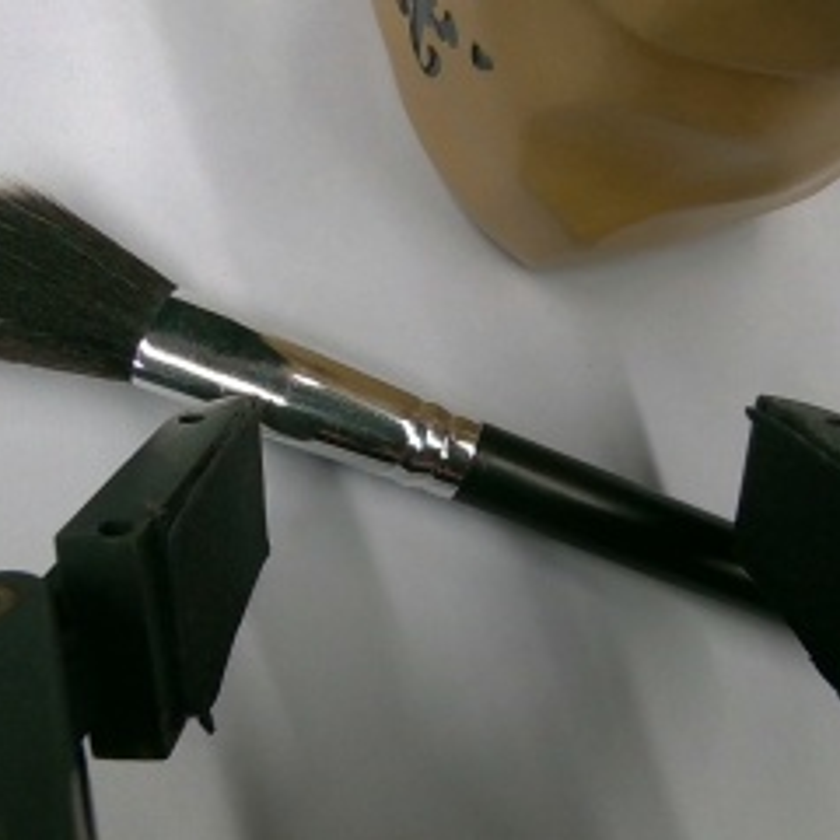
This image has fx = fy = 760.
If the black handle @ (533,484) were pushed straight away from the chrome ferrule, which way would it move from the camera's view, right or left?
right
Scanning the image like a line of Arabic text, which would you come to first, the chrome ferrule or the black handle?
the black handle
